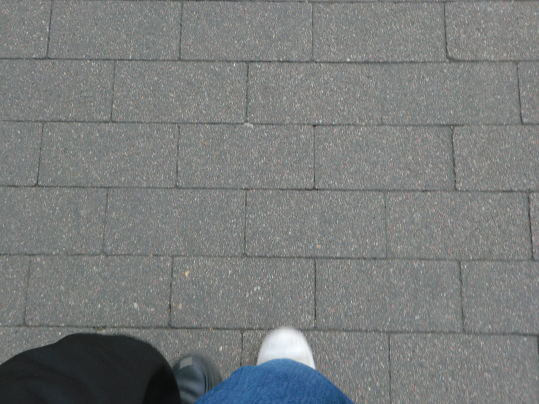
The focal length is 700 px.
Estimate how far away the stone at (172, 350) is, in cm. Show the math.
Edge pixels: (100, 332), (240, 336)
Actual size ≈ 20.1 cm
Apparent size = √((240 - 100)² + (336 - 332)²) = 140 px
Distance = focal length × actual size / apparent size = 700 × 20.1 / 140 = 100.5 cm
